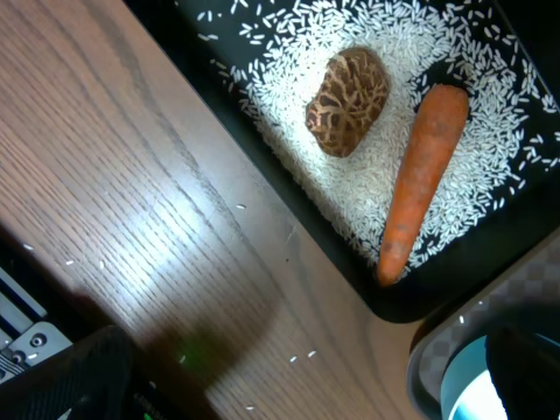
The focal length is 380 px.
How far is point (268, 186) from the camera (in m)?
0.257
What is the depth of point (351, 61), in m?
0.220
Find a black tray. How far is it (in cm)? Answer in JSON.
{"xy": [440, 285], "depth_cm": 26.2}
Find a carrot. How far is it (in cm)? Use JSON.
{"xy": [442, 112], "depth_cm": 22.1}
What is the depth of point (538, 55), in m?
0.236
